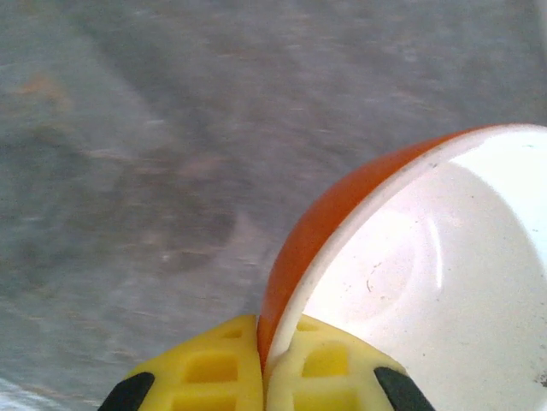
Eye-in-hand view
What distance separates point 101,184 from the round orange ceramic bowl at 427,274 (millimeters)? Approx. 147 millimeters
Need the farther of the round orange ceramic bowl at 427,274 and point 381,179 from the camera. The round orange ceramic bowl at 427,274
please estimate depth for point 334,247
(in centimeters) Approx. 6.4 centimeters
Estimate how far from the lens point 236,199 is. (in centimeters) Approx. 19.5 centimeters
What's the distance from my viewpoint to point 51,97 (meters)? Approx. 0.141 meters
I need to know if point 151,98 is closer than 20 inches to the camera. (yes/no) Yes
